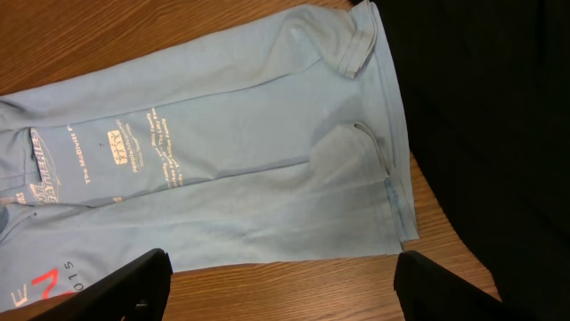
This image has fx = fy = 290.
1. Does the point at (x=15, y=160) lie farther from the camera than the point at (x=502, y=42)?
Yes.
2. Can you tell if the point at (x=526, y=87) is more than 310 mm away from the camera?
No.
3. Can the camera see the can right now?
No.
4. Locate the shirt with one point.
(x=223, y=178)
